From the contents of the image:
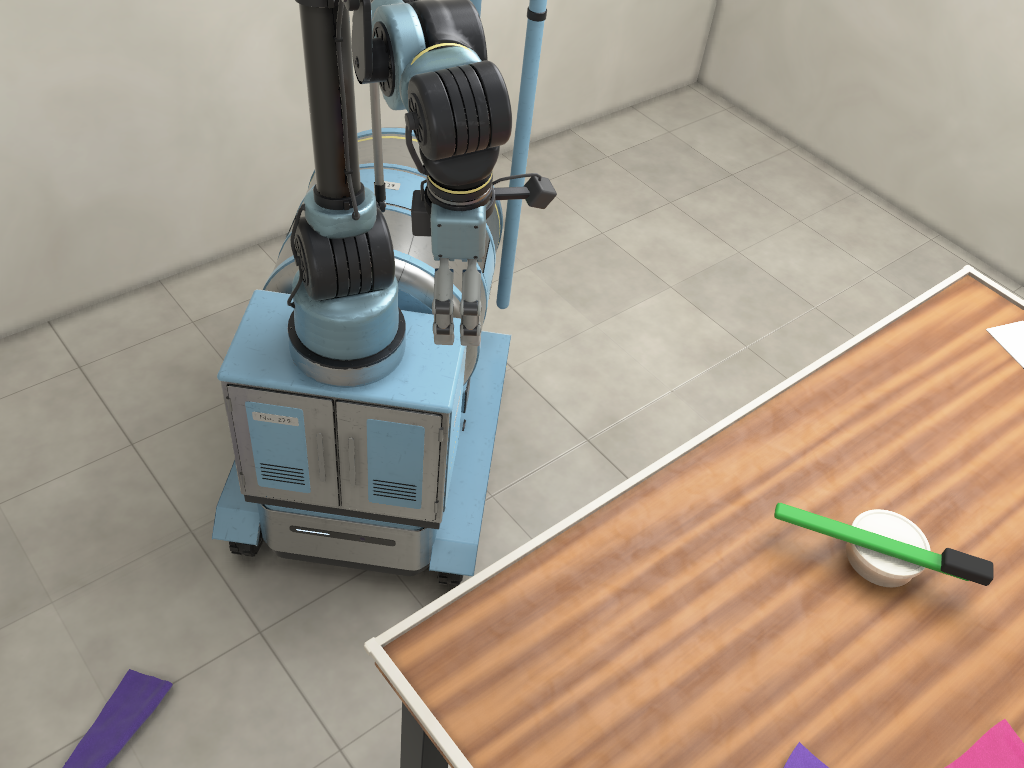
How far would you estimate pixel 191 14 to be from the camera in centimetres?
225.2

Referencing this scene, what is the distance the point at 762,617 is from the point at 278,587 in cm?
114.5

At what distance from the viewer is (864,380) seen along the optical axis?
5.167 feet

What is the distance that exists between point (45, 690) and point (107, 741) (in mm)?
176

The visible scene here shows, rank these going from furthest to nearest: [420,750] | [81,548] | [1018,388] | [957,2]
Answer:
[957,2]
[81,548]
[1018,388]
[420,750]

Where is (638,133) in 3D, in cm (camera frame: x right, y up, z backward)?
(44.3, 87.7, -341.7)

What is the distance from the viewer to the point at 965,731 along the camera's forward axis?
1.169m

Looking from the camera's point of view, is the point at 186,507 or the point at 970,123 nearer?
the point at 186,507

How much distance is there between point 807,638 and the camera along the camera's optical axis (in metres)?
1.236

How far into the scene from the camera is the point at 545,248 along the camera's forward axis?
292.2cm

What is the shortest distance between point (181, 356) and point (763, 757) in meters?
1.833

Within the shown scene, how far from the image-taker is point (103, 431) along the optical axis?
228.9 centimetres

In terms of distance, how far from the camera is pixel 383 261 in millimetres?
1511

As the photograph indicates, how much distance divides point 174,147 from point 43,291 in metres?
0.491

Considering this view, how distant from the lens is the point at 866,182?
330.4 cm

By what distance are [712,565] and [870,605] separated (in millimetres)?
210

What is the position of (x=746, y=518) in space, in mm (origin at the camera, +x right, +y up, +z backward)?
(326, -187, -1359)

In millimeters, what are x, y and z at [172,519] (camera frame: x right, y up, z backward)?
(-744, -297, -2140)

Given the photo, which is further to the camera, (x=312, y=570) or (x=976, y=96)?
(x=976, y=96)

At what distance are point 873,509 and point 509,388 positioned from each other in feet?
4.086

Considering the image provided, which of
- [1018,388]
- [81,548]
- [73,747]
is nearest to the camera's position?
[1018,388]

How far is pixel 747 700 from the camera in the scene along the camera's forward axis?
1.170 m
